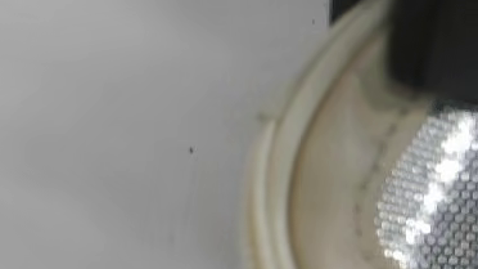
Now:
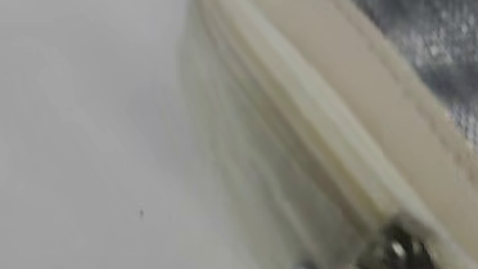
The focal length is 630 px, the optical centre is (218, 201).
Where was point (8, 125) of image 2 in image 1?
out of view
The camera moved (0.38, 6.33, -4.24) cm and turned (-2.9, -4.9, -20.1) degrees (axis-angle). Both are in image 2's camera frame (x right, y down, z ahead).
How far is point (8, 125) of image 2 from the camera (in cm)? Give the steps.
Match in image 1: out of view, so can't triangulate
Estimated depth ≈ 28.0 cm
